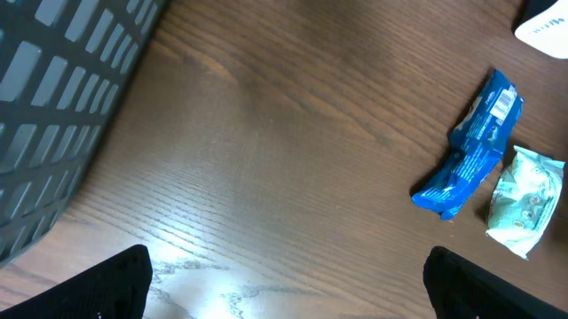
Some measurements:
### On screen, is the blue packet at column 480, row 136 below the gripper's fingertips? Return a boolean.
False.

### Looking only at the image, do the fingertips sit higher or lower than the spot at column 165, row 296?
Higher.

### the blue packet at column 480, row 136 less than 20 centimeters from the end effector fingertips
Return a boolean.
False

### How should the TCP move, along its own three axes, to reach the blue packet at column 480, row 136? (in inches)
8.1 inches right; 1.4 inches down; 8.3 inches forward.

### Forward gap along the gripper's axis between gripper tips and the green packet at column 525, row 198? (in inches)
8.0 inches.

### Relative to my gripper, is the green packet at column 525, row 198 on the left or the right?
Right.

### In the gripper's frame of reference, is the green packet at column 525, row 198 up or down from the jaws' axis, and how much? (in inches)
4.4 inches down.

